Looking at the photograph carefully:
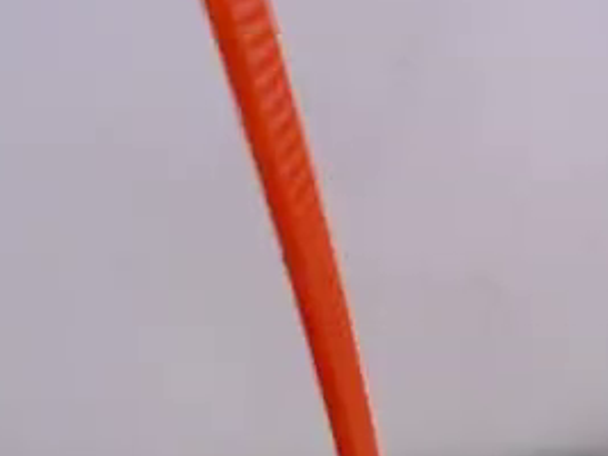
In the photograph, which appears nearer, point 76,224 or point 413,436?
point 76,224

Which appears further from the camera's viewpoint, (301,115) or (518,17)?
(518,17)

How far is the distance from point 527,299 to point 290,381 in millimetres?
216

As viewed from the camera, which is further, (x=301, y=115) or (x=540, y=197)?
(x=540, y=197)

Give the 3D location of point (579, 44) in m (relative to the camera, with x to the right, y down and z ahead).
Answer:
(0.189, -0.126, 0.602)

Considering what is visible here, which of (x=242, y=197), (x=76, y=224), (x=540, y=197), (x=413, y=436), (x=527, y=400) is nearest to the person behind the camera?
(x=76, y=224)

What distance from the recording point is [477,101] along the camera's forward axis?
586 mm

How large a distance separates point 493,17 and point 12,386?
36.6cm

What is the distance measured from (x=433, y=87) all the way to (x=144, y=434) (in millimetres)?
295

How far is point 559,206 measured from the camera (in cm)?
68.1

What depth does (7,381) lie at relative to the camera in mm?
531

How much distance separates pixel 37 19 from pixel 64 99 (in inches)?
1.68

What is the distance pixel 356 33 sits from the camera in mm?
516

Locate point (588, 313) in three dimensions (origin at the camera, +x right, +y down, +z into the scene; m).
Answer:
(0.254, 0.076, 0.775)

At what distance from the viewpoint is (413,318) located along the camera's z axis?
0.67m

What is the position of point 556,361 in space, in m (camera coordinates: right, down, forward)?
(0.230, 0.121, 0.791)

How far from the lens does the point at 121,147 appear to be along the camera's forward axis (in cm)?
48.7

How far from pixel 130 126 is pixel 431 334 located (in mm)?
311

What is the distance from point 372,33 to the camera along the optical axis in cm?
52.1

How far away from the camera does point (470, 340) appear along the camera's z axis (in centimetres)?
71.7

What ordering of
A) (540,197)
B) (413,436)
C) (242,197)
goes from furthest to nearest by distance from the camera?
(413,436) → (540,197) → (242,197)

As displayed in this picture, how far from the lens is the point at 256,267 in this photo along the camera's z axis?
57.3 cm

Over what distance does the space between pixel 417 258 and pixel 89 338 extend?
0.766ft
